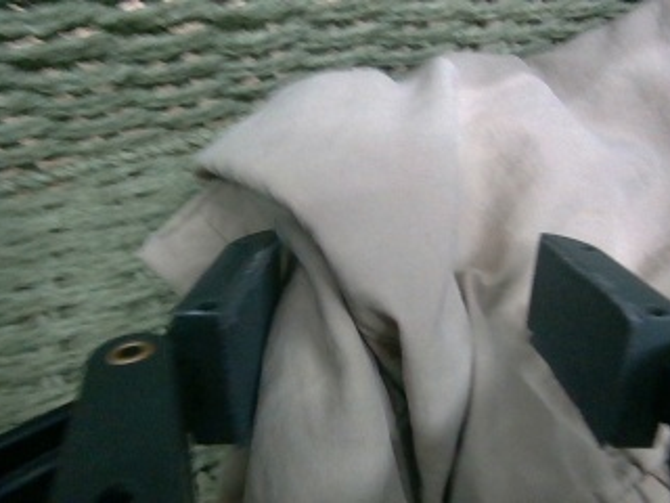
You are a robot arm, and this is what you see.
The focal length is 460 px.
**Tell which is farther away: point (x=38, y=114) or point (x=601, y=392). Answer in JSON.**
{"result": "point (x=38, y=114)"}

**Along the viewing direction, how far away is point (x=463, y=68)? In centimetres, please. Answer in JSON.**
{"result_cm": 13.9}

**Depth order question: does point (x=183, y=36) come after point (x=359, y=344) going away from the camera? Answer in JSON.**
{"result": true}

